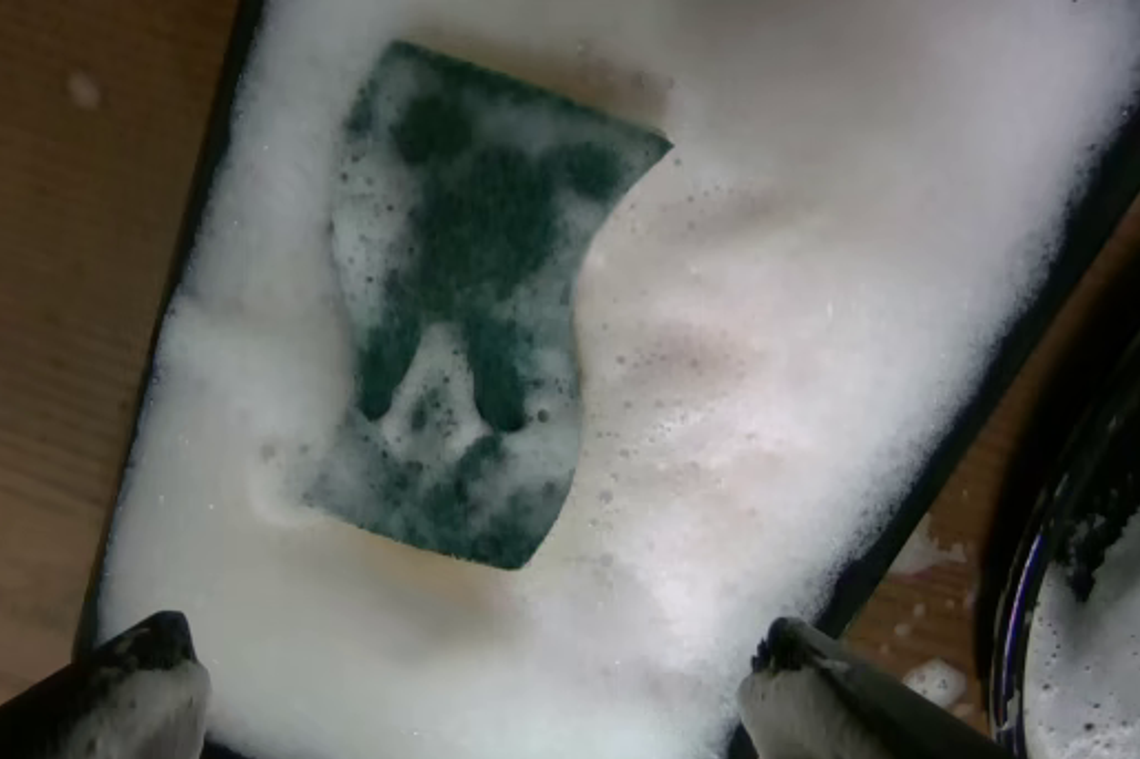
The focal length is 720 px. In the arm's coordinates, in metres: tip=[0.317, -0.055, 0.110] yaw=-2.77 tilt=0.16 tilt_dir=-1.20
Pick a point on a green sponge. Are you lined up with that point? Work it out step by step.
Green sponge: pixel (472, 310)
Where the gripper would land: (474, 411)
Gap right in the image ≈ 0.000 m
Gap up in the image ≈ 0.027 m
Image right, in the arm's axes = (cos(yaw), sin(yaw)) = (cos(-2.77), sin(-2.77)) = (-0.932, -0.363)
Image up, in the arm's axes = (-sin(yaw), cos(yaw)) = (0.363, -0.932)
Move = gap right × image right + gap up × image up = 0.000 × (-0.932, -0.363) + 0.027 × (0.363, -0.932) = (0.010, -0.025) m
Goal = tip + move = (0.317, -0.055) + (0.010, -0.025) = (0.327, -0.080) m
Distance to move = √(0.010² + (-0.025)²) = 0.027 m
Lined up (within 0.02 m)? 0.027 ≥ 0.02, so no
